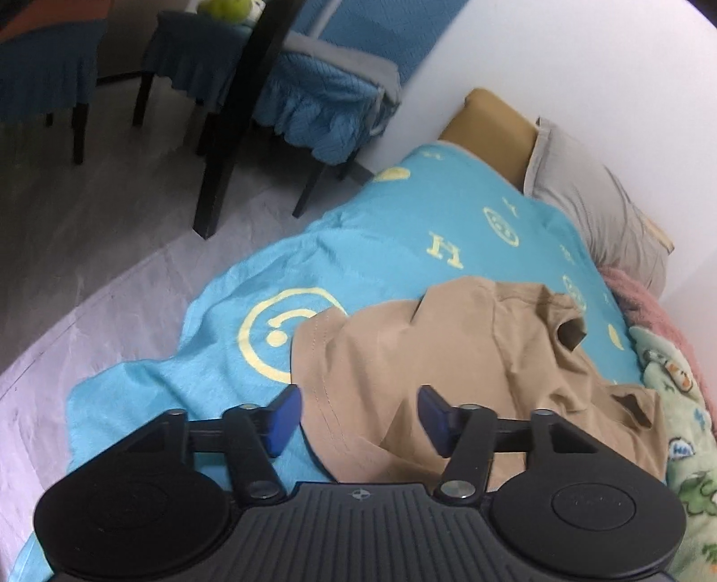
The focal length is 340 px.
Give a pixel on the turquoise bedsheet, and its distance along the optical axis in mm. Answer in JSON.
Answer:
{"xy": [403, 210], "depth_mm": 363}

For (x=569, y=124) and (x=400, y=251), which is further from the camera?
(x=569, y=124)

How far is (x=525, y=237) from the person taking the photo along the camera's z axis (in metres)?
0.542

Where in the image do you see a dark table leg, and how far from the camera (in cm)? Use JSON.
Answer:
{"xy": [233, 116], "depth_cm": 49.8}

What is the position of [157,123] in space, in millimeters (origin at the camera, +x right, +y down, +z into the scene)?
(-699, -648, 848)

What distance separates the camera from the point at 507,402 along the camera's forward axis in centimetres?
22.7

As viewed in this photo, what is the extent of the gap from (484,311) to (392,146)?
3.253 ft

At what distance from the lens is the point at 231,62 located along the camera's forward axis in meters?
0.632

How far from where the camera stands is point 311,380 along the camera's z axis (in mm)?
170

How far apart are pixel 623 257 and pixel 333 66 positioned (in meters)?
0.951

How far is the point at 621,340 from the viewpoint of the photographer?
603 millimetres

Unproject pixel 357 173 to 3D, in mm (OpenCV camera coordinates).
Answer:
(-14, -516, 1159)

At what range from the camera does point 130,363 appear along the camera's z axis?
0.528 ft

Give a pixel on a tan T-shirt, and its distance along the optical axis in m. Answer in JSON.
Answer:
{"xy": [447, 353], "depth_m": 0.222}

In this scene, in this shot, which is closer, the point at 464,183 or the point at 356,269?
the point at 356,269

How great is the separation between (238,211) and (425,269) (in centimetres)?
66.5

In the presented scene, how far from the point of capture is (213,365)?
0.516 ft

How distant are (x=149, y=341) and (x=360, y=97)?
0.672 meters

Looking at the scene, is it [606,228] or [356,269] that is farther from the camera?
[606,228]

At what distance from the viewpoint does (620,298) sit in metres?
0.728
